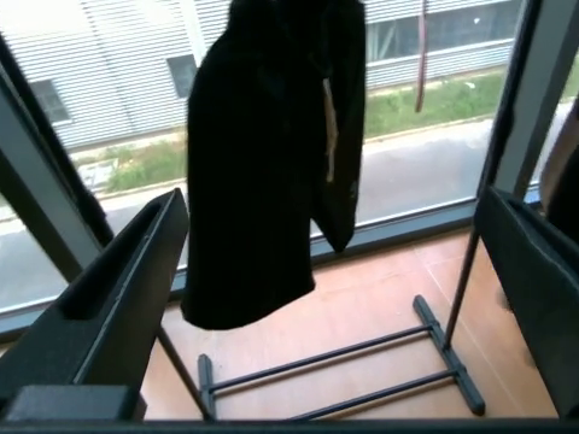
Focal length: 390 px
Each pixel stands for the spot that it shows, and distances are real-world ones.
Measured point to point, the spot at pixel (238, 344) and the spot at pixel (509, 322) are 892 mm apart.
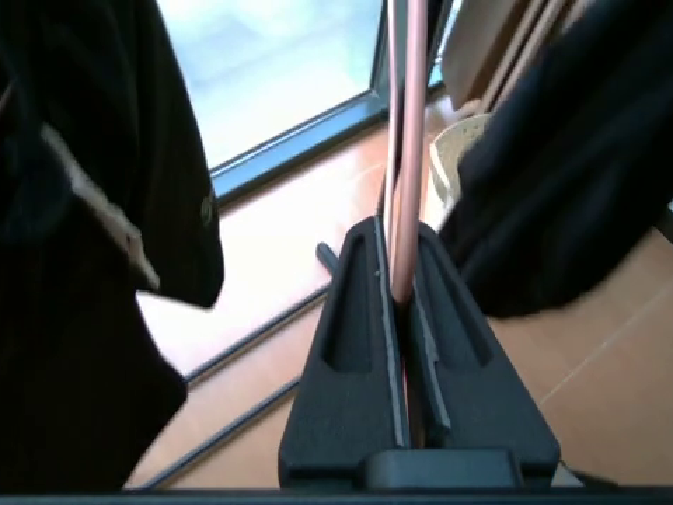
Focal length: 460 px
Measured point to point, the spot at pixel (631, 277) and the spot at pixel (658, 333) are 171 mm apart.
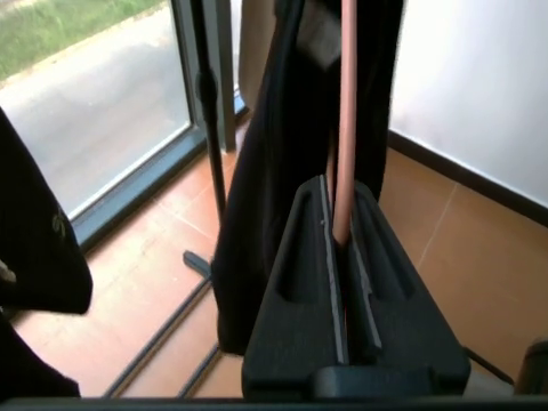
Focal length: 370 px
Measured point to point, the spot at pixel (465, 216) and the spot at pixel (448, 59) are 593 mm apart.
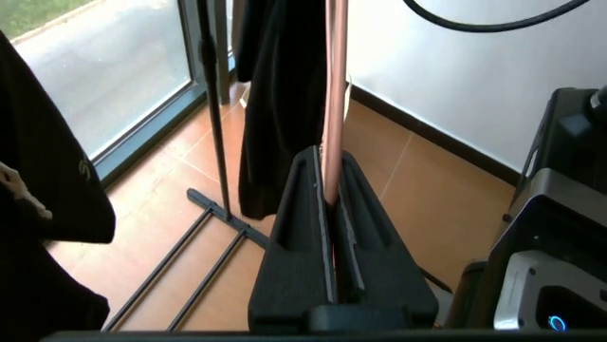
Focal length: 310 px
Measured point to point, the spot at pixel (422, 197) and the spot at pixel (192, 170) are 1009 mm apart.
